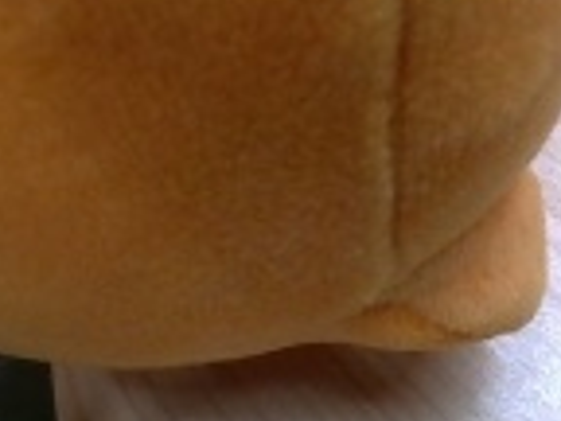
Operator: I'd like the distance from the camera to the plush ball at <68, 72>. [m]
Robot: 0.045 m, roughly.
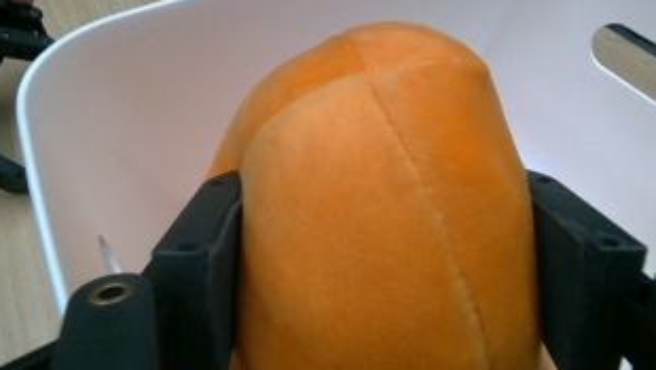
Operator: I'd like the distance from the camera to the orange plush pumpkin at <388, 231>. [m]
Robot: 0.073 m, roughly.
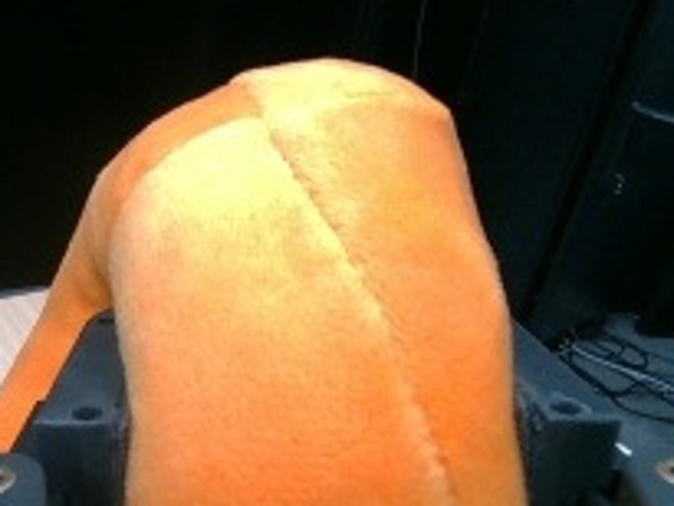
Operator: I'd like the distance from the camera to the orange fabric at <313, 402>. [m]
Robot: 0.069 m, roughly.
